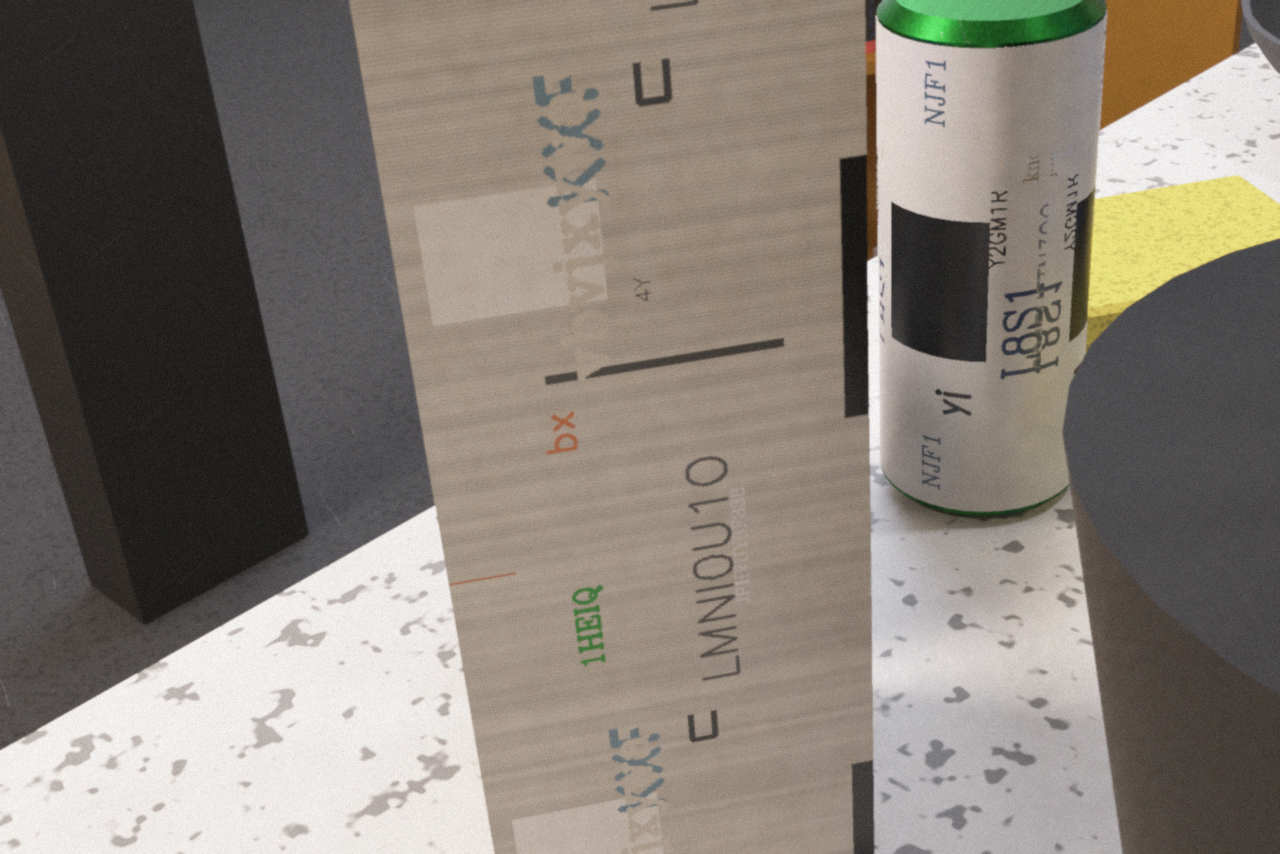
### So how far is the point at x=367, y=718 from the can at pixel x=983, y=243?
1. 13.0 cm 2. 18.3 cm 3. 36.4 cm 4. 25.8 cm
2

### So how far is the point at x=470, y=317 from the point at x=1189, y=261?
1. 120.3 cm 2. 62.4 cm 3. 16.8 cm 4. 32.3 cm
4

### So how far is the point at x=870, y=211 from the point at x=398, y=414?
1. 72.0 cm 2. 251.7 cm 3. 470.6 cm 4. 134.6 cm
1

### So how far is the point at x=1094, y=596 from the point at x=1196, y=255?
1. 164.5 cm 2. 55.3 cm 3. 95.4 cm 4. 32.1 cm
4

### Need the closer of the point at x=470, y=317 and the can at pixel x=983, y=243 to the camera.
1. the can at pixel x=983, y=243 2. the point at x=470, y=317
2

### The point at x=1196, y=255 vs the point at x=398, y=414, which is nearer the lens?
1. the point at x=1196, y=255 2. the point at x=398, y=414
1

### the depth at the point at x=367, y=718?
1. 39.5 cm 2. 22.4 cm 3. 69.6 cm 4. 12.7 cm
1

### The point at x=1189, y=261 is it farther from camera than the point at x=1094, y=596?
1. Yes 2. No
1

